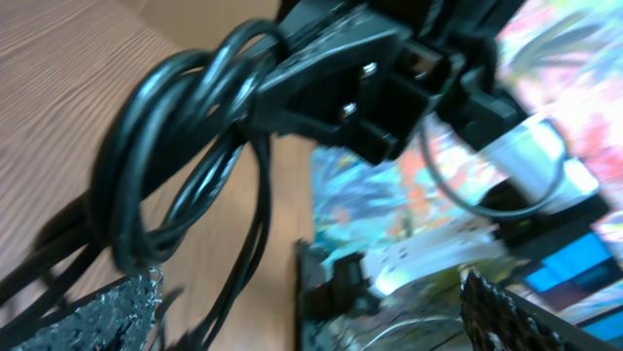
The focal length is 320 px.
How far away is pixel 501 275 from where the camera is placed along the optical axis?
1403mm

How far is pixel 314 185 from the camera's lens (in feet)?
3.86

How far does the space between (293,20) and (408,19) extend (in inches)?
2.51

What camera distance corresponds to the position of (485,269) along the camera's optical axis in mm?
1391

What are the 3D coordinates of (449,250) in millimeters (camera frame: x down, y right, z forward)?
(104, 193, 445)

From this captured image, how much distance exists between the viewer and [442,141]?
41.47 inches

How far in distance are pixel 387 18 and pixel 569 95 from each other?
3.538 ft

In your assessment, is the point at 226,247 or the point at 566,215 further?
the point at 226,247

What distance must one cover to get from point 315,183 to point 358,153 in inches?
39.08

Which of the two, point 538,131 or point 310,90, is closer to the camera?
point 310,90

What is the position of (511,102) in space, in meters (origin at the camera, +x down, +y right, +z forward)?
(-0.059, 0.162, 0.255)

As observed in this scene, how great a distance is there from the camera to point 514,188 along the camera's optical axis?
393 millimetres

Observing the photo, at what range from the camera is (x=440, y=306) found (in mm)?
1449

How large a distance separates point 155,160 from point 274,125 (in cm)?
5.0

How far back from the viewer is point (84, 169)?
1.476 ft

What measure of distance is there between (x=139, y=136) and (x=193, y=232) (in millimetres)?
483

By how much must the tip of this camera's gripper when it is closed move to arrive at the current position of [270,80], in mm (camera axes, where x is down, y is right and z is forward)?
(-67, -14, 14)

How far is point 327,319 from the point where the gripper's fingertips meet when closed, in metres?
0.48

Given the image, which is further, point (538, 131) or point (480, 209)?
point (480, 209)

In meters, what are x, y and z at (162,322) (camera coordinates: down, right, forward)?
(0.191, -0.196, 0.410)

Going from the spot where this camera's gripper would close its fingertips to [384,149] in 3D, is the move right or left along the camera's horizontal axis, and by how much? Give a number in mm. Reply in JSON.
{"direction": "right", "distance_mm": 40}

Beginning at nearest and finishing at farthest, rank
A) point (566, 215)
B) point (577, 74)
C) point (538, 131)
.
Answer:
point (538, 131) → point (566, 215) → point (577, 74)

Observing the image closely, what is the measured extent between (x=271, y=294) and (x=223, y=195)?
0.21 meters

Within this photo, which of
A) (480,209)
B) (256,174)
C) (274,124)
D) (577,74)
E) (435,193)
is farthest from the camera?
(435,193)

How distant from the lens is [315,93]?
138 mm

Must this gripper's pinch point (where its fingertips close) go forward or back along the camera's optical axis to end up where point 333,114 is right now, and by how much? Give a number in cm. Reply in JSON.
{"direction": "forward", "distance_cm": 6.0}

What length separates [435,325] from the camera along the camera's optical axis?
4.699 feet
